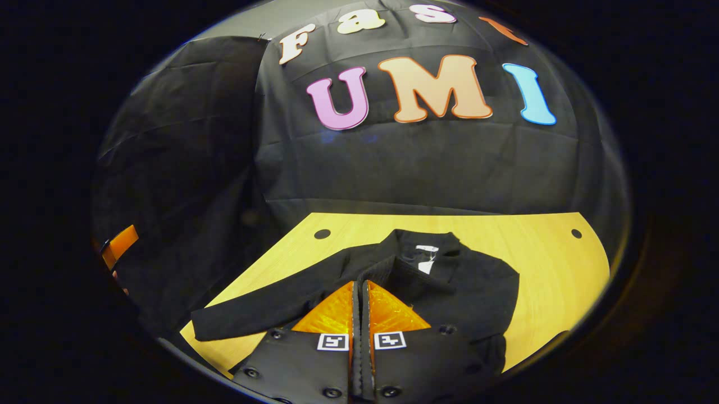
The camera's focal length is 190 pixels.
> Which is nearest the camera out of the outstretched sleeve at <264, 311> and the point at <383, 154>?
outstretched sleeve at <264, 311>
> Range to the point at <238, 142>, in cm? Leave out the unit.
73.5
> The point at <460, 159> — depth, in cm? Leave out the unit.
55.2
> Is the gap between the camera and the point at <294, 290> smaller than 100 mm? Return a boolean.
False
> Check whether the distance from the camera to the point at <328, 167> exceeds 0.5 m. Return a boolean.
True
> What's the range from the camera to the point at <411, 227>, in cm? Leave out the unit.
51.1
